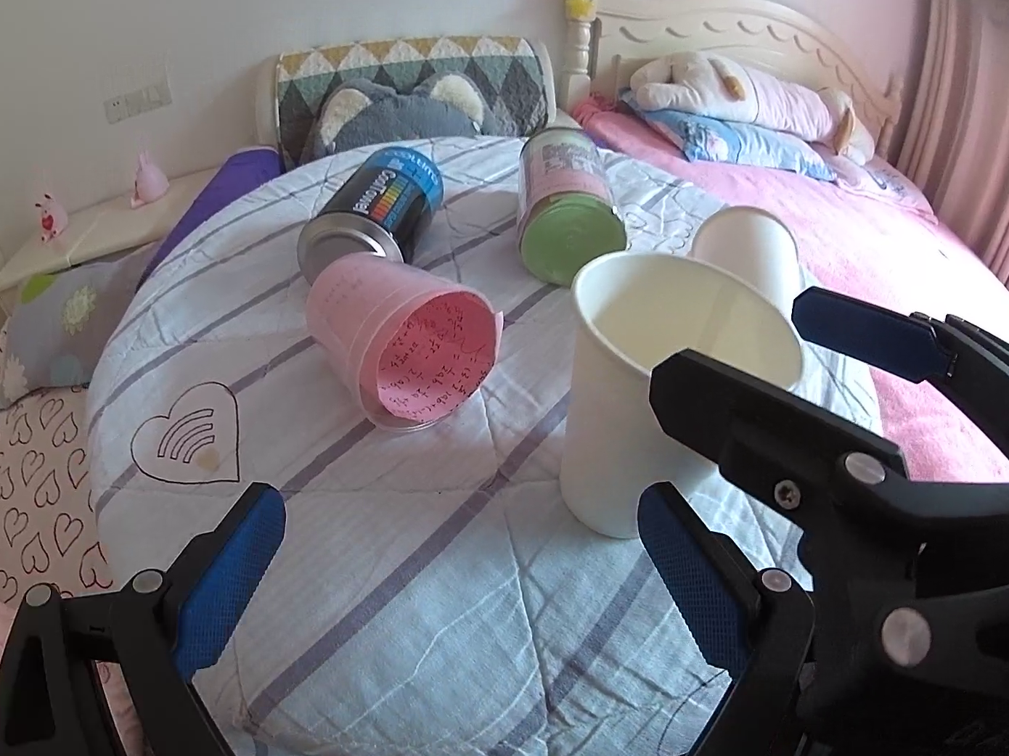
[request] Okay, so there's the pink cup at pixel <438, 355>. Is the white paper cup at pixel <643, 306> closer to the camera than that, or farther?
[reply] closer
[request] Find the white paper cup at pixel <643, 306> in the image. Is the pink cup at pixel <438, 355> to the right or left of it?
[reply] left
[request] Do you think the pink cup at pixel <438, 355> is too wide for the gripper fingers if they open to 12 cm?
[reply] no
